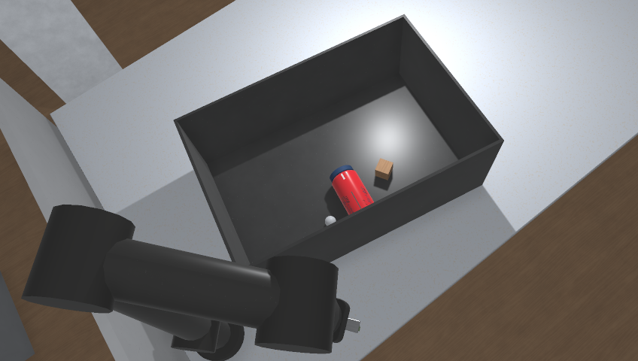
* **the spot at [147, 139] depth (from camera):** 4.4 ft.
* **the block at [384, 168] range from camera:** 3.9 ft.
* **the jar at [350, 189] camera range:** 3.7 ft.
